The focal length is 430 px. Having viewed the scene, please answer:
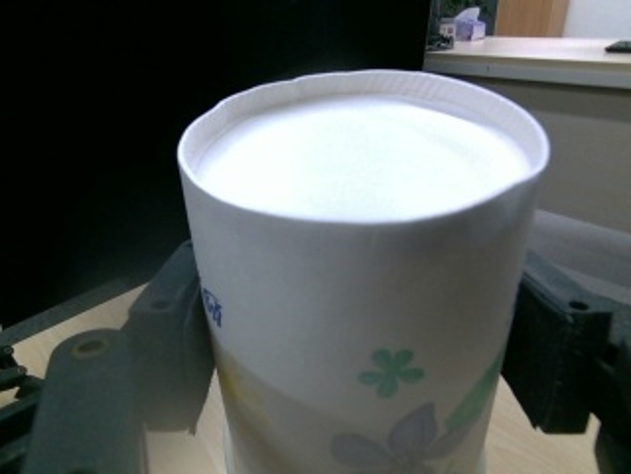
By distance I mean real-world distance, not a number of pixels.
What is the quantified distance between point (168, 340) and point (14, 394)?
1.419 feet

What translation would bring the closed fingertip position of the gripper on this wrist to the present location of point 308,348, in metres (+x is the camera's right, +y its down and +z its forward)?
(-0.009, 0.009, -0.053)

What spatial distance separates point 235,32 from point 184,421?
0.686 metres

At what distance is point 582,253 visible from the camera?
4.899 ft

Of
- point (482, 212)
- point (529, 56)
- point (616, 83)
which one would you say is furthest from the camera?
point (529, 56)

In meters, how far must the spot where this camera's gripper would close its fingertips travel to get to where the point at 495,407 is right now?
0.313

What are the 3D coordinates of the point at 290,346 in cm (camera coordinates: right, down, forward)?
(-0.4, 1.5, 6.1)

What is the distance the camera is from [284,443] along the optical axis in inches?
2.82

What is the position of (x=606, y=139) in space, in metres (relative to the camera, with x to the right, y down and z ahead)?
(0.882, -0.296, 1.300)

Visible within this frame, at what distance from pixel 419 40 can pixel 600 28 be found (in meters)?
1.623

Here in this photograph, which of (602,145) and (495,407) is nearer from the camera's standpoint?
(495,407)

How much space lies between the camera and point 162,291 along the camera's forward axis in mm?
75

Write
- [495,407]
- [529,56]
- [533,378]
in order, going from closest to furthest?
[533,378], [495,407], [529,56]

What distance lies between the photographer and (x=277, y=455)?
2.93 inches

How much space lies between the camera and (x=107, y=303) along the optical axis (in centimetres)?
52.7

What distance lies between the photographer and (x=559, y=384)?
0.072m

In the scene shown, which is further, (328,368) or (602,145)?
(602,145)

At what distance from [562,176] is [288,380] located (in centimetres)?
162.5

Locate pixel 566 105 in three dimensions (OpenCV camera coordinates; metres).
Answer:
(0.789, -0.412, 1.346)

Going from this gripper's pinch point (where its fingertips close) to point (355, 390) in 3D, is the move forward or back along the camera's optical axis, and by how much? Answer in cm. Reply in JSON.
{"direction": "back", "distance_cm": 5.0}

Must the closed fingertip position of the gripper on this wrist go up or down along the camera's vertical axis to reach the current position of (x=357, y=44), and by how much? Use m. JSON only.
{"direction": "up", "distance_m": 0.394}

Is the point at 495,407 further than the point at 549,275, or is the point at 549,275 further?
the point at 495,407

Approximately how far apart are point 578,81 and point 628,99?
0.465 ft

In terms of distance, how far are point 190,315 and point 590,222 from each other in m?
1.643

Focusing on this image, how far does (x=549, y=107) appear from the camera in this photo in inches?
54.56

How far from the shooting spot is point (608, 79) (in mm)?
1235

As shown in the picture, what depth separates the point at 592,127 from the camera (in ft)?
4.310
